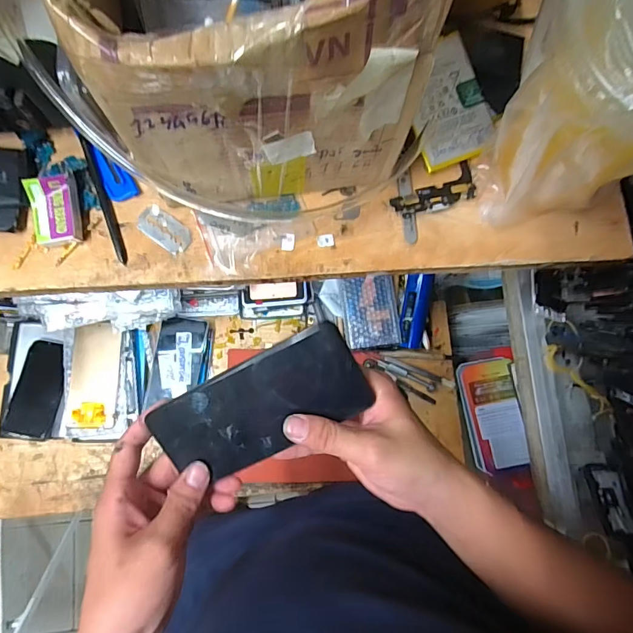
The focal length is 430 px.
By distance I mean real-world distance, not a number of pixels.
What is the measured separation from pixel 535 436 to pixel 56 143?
536 mm

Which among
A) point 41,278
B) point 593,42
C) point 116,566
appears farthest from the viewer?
point 41,278

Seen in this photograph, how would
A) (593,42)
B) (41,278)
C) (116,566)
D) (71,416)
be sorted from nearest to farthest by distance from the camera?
(593,42) → (116,566) → (41,278) → (71,416)

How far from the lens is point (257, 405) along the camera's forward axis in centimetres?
32.1

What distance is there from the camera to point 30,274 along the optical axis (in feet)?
1.023

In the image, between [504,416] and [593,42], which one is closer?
[593,42]

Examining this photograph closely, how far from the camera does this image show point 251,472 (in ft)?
2.187

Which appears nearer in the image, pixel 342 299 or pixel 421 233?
pixel 421 233

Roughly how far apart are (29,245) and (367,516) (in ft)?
1.328

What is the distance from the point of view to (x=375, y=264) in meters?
0.325

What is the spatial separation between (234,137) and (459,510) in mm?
292

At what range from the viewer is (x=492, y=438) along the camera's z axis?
2.273 feet

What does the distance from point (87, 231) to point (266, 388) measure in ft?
0.569

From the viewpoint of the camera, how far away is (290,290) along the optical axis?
66.7cm

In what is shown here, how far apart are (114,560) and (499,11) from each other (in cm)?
48.8

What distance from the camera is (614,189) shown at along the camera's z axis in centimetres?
32.8

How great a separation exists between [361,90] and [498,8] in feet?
0.741

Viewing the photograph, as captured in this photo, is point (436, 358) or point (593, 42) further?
point (436, 358)

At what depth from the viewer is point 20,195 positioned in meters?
0.305

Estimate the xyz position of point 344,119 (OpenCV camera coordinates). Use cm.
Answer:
(1.5, -10.9, 24.0)

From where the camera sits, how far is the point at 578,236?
13.01 inches

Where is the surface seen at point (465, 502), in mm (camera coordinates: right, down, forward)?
(106, 132, 309)

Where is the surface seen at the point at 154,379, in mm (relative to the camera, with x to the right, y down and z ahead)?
(-251, 97, 672)
